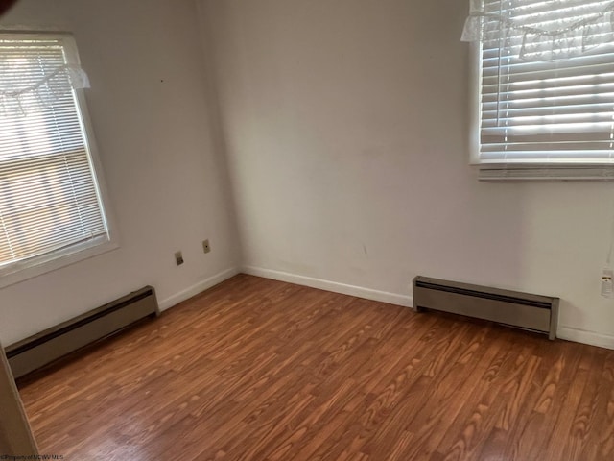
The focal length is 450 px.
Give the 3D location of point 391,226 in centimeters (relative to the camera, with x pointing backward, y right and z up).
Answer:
(-298, 56, 3)

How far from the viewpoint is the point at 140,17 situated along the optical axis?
306 cm

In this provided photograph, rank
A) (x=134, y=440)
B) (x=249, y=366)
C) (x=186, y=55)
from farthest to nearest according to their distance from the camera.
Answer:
(x=186, y=55)
(x=249, y=366)
(x=134, y=440)

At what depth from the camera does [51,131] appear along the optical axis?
2.70m

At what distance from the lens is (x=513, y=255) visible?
2572 mm

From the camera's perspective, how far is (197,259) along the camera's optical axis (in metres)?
3.63

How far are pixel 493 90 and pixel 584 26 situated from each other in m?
0.47

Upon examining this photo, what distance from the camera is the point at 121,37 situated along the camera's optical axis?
2.96m

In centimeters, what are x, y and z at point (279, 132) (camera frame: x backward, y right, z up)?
(-331, -20, 72)

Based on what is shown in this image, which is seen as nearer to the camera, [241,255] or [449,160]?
[449,160]

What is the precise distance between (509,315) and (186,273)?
7.63 ft

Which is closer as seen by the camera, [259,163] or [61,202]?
[61,202]

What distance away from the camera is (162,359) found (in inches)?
107

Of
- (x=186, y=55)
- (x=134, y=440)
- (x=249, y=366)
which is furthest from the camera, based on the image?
(x=186, y=55)

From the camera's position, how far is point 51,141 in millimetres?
2709

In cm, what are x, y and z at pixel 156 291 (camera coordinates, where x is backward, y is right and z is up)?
(-336, -111, -45)

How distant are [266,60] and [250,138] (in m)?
0.60

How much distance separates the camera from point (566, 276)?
2438 mm

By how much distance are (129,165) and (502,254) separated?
2461 mm

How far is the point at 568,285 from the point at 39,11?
331 cm

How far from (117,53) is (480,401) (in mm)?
2943

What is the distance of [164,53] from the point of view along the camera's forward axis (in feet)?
10.6

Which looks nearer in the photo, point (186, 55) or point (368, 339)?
point (368, 339)
